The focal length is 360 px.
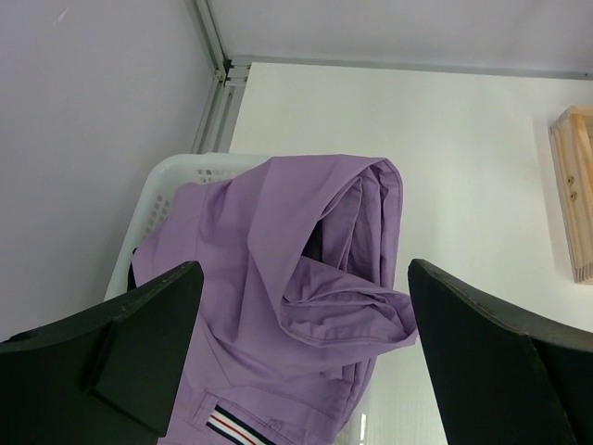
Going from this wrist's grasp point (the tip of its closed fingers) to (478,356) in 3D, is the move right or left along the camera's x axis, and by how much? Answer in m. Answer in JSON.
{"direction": "right", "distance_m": 0.043}

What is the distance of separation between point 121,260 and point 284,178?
0.667 ft

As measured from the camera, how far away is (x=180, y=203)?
1.225 ft

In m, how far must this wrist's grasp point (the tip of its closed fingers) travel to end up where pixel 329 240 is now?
0.174

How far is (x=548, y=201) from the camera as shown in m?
0.487

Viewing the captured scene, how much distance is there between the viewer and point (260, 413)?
31.8 cm

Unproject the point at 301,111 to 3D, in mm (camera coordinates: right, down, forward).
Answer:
(1, -179, 581)

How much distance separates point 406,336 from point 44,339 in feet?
0.771

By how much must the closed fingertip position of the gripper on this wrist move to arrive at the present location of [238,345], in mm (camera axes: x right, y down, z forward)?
(-51, 78, 137)

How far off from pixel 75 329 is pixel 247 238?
0.777 feet

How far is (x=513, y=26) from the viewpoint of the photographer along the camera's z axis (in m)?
0.536

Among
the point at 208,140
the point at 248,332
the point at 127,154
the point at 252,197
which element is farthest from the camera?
the point at 208,140

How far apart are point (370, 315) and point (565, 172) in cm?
39.3

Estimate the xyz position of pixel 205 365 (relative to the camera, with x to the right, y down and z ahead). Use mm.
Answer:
(-80, 119, 301)

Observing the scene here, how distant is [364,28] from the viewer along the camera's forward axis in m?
0.572

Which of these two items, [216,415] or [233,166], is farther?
[233,166]

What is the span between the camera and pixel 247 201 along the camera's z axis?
34.7 centimetres

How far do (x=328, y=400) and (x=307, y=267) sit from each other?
11.9 centimetres

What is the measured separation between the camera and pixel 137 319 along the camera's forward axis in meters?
0.095

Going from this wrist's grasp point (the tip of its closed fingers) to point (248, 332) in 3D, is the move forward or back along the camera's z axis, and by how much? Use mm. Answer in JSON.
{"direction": "forward", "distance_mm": 133}

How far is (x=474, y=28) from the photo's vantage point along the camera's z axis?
54.5 centimetres

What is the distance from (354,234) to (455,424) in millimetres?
215

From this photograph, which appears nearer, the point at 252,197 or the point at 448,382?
the point at 448,382

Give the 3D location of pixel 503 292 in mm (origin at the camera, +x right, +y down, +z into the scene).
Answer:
(249, 86, 443)

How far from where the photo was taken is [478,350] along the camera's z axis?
3.48 inches

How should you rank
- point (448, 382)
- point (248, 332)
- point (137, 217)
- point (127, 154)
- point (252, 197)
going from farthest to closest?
point (127, 154), point (137, 217), point (252, 197), point (248, 332), point (448, 382)

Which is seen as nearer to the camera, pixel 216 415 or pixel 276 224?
pixel 276 224
